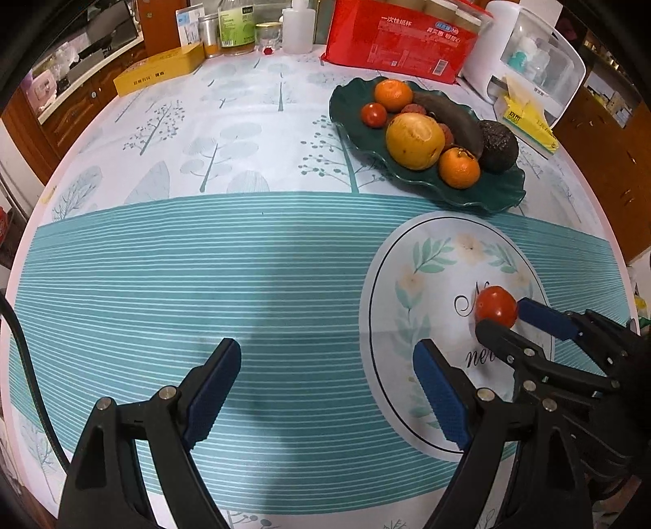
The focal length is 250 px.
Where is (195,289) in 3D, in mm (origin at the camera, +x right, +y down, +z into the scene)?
(-86, 9, 151)

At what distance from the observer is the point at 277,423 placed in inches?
4.90

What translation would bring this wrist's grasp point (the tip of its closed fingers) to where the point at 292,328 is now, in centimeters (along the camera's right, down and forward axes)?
(-1.9, -0.3, 1.7)

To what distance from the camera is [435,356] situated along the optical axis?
0.09 m

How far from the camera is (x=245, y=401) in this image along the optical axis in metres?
0.13

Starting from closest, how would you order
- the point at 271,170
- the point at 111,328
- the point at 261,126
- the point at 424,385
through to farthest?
the point at 424,385
the point at 111,328
the point at 271,170
the point at 261,126

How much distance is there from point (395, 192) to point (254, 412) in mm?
197

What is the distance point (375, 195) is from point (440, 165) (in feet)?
0.24

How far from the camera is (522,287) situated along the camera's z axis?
0.18 metres

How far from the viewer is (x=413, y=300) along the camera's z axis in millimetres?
163

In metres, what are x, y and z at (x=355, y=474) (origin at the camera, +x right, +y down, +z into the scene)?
(0.019, 0.119, 0.115)

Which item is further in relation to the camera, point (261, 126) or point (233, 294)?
point (261, 126)

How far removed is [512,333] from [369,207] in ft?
0.45

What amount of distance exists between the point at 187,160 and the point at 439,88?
0.45 metres

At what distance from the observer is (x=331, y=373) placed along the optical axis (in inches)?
5.48

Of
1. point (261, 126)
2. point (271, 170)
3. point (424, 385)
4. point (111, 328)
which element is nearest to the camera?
point (424, 385)

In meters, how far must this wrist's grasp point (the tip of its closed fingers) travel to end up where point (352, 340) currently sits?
0.03

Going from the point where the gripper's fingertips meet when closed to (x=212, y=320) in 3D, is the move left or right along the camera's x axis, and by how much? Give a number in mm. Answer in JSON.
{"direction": "left", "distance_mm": 69}

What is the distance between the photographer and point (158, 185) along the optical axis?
18.3 centimetres

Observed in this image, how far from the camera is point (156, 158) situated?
0.647 ft

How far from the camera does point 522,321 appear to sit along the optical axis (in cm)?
16.4

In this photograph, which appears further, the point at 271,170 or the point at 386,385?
the point at 271,170

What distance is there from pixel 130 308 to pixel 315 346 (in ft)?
0.44

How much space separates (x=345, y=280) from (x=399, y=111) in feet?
0.74

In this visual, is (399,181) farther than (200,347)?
Yes

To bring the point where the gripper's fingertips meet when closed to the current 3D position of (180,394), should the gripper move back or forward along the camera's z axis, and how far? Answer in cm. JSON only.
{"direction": "back", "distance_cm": 6.1}

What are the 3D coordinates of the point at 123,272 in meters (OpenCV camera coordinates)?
(-0.156, -0.003, 0.148)
